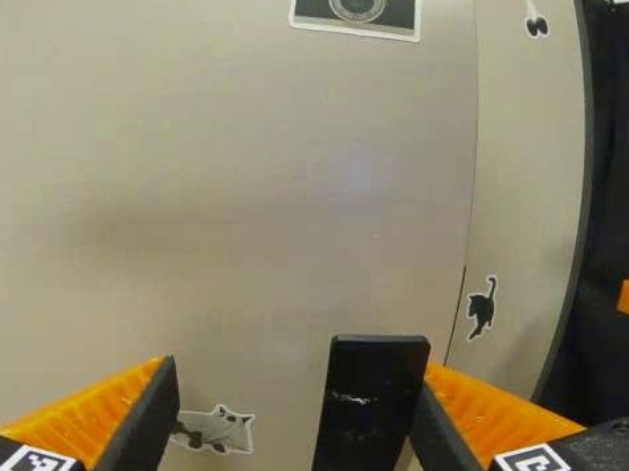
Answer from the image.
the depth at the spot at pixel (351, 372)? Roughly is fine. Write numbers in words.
thirteen centimetres
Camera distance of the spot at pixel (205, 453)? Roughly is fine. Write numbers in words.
fifteen centimetres
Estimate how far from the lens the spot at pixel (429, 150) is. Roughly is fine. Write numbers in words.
fourteen centimetres
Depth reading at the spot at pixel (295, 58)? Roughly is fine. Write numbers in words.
thirteen centimetres
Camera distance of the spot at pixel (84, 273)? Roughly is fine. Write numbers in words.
thirteen centimetres
